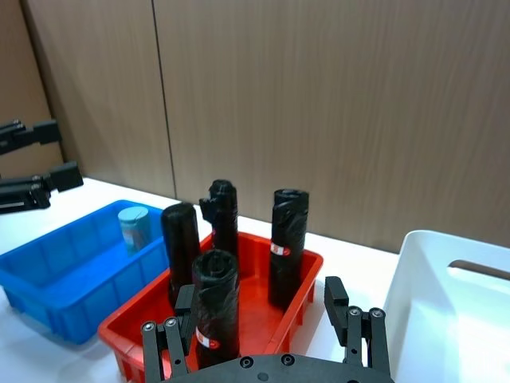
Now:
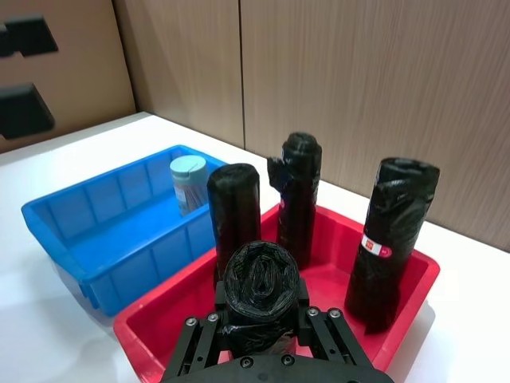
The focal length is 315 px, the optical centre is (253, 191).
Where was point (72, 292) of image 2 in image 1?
[40, 332]
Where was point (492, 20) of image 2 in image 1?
[330, 102]
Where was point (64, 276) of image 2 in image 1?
[28, 321]
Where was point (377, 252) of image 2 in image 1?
[281, 253]
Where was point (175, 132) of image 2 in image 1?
[112, 191]
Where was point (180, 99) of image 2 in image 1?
[113, 162]
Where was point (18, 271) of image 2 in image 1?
out of view
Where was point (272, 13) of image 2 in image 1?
[190, 94]
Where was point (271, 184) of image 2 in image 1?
[204, 218]
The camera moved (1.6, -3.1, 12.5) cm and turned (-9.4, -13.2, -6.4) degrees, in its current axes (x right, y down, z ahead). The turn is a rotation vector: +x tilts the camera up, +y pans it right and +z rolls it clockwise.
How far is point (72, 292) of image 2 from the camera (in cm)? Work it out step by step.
In image 1: (40, 332)
Lens distortion: small
With the camera's turn undone = (40, 332) rotated by (9.4, 13.2, 6.4) degrees = (131, 245)
Parallax in x = 131 − 72 = 59 px
Pixels from centre = 131 − 253 = -122 px
Depth = (focal length × move right − pixels from centre × move ahead) / parallax = (315 × 1.6 − (-122) × 12.5) / 59 = (504 − (-1525)) / 59 = 2029 / 59 = 34.4 cm
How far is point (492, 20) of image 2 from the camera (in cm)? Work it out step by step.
In image 1: (330, 102)
Lens distortion: small
With the camera's turn undone = (330, 102) rotated by (9.4, 13.2, 6.4) degrees = (436, 46)
Parallax in x = 436 − 492 = -56 px
Pixels from centre = 436 − 253 = 183 px
Depth = (focal length × move right − pixels from centre × move ahead) / parallax = (315 × 1.6 − 183 × 12.5) / (-56) = (504 − 2287.5) / (-56) = -1783.5 / (-56) = 31.8 cm
